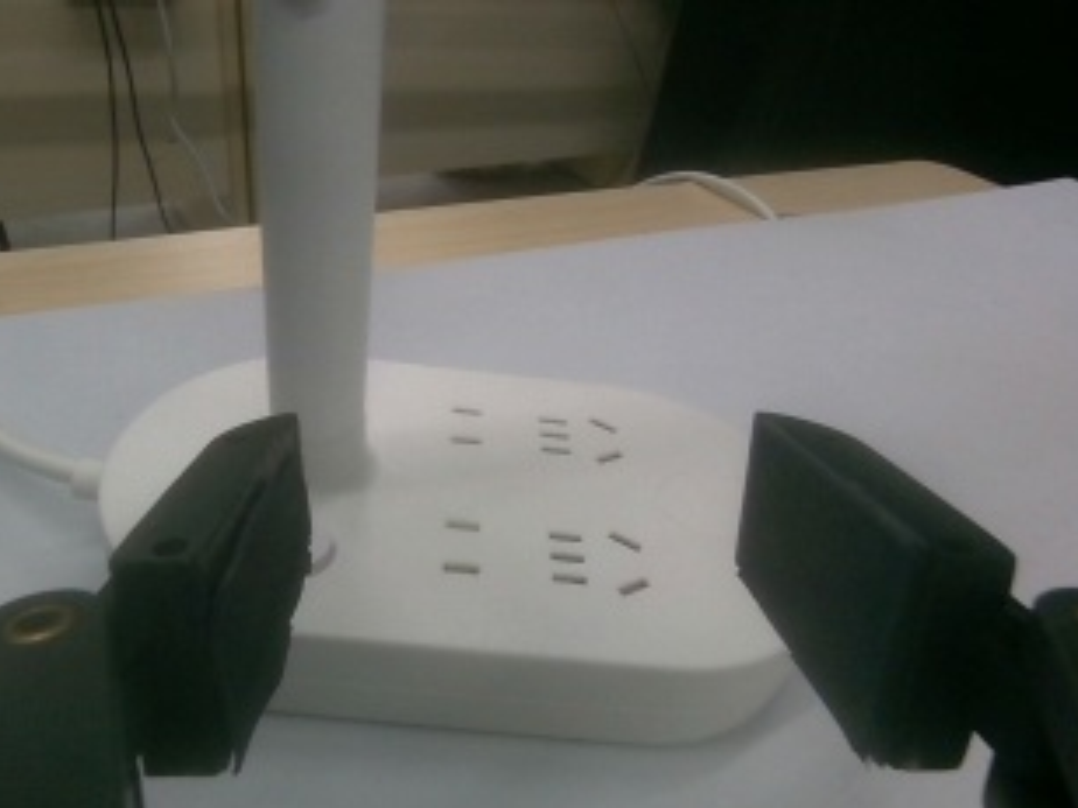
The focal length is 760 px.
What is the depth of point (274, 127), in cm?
13.1
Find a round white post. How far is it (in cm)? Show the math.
Position in the image: (313, 229)
Edge pixels: (264, 246), (372, 246)
Size in the image = 372 - 264 = 108 px
Real size ~ 2.1 cm
Depth = focal length * real size / size in the image = 760 * 2.1 / 108 = 14.8 cm
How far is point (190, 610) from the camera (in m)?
0.070
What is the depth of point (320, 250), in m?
0.144
